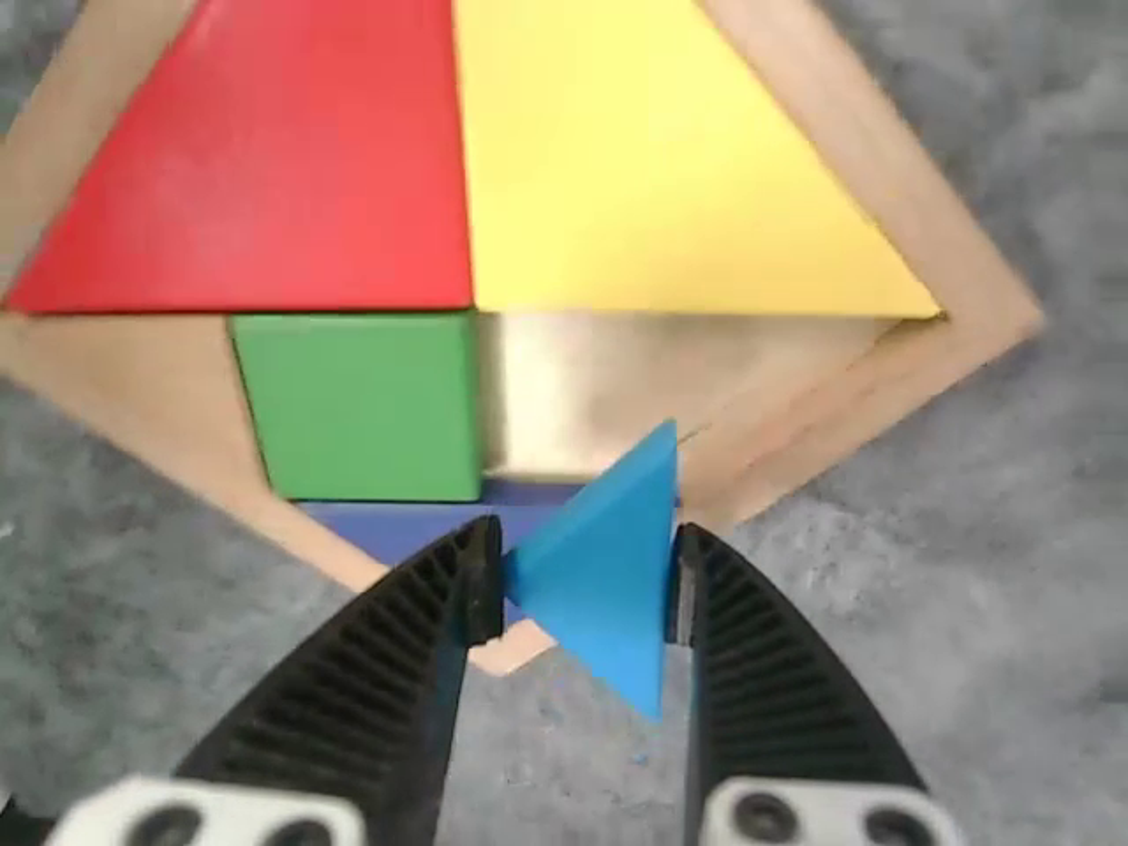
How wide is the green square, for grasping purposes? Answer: around 3.6 centimetres
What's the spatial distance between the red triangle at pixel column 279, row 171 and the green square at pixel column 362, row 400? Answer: around 3.6 centimetres
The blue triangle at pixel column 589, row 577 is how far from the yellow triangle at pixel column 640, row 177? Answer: around 5.7 centimetres
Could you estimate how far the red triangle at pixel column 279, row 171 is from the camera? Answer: around 10.9 centimetres
